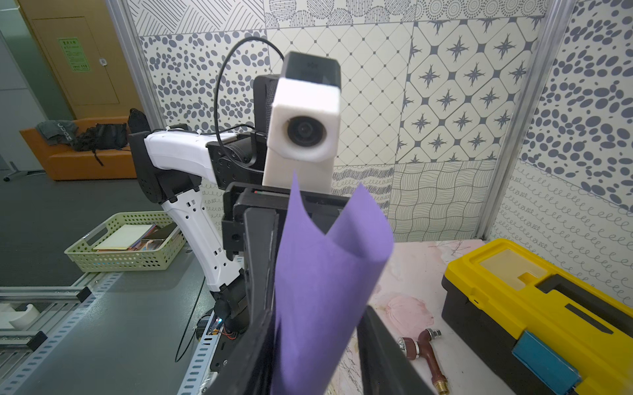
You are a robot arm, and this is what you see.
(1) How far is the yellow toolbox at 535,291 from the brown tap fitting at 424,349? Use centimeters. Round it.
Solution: Best guess: 22 cm.
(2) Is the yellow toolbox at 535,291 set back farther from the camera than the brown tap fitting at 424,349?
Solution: no
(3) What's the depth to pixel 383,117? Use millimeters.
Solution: It's 629 mm away.
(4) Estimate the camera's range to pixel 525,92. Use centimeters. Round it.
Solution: 59 cm from the camera.
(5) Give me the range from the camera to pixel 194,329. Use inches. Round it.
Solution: Pixel 194,329 sits about 21 in away.
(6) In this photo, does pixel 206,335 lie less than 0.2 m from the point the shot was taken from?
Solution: no
